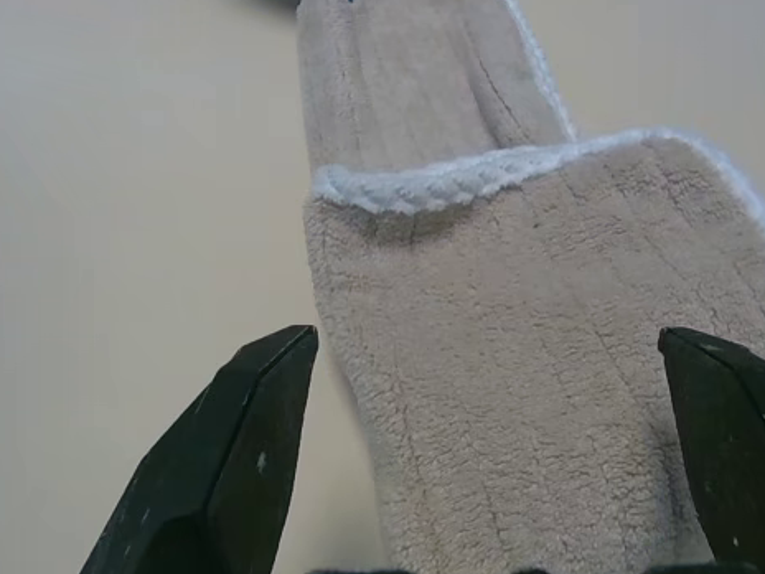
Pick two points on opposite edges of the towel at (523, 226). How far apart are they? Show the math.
Real size: about 13.1 cm
Opposite edges: (315, 287), (733, 165)
Apparent size = sqrt((733 - 315)^2 + (287 - 165)^2) = 435 px
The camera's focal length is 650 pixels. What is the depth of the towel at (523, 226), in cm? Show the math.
Distance from the camera = focal length * real size / apparent size = 650 * 13.1 / 435 = 19.6 cm
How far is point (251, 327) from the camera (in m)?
0.185
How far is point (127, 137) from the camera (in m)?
0.221
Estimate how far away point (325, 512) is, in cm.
15.8
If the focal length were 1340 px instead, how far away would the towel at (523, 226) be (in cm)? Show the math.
Distance from the camera = focal length * real size / apparent size = 1340 * 13.1 / 435 = 40.4 cm
